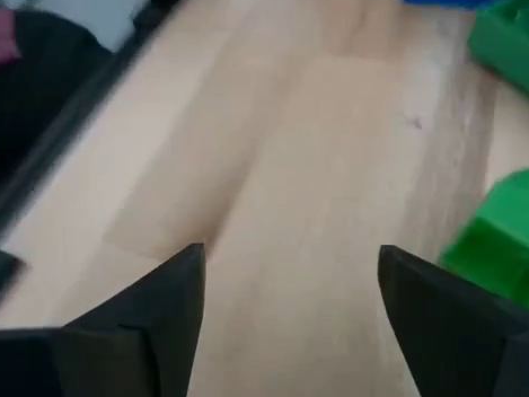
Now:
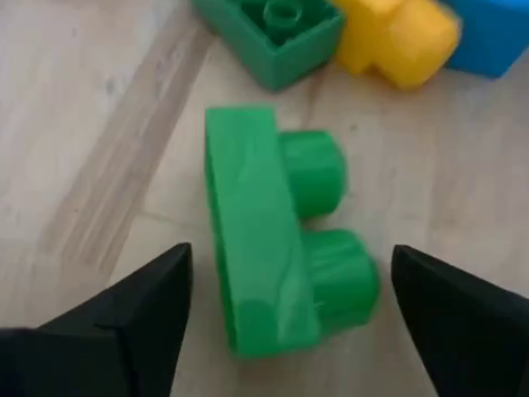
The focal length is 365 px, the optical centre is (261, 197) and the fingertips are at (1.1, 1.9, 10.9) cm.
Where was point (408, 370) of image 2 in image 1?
out of view
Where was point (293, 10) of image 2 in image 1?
out of view
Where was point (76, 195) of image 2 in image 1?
[416, 213]
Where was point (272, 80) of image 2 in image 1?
out of view
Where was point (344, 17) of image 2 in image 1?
out of view
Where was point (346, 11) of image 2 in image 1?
out of view
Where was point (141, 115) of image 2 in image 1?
[453, 147]
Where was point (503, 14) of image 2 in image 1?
out of view
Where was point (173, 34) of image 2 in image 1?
[459, 78]
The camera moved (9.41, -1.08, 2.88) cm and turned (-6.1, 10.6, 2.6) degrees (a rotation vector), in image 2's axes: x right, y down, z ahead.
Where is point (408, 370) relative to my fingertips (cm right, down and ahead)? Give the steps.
Match in image 1: out of view, so can't triangulate
Depth by eye ≈ 10.1 cm
Right of the camera = (x − centre x) × depth / focal length = (408 − 261) × 10.1 / 365 = 4.1 cm
Down from the camera = (y − centre y) × depth / focal length = (370 − 197) × 10.1 / 365 = 4.8 cm
Offset = (right, down, depth) − fingertips = (4.1, 4.8, 10.1) − (1.1, 1.9, 10.9) = (3.0, 2.9, -0.8) cm
If I closed now, would that point be between the fingertips? no
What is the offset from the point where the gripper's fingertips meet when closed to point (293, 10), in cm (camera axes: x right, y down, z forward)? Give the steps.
Match in image 1: out of view, so can't triangulate
Depth by eye ≈ 12.3 cm
Right of the camera = (x − centre x) × depth / focal length = (293 − 261) × 12.3 / 365 = 1.1 cm
Down from the camera = (y − centre y) × depth / focal length = (10 − 197) × 12.3 / 365 = -6.3 cm
Offset = (right, down, depth) − fingertips = (1.1, -6.3, 12.3) − (1.1, 1.9, 10.9) = (0.0, -8.2, 1.4) cm
If I closed now, would that point be between the fingertips? no
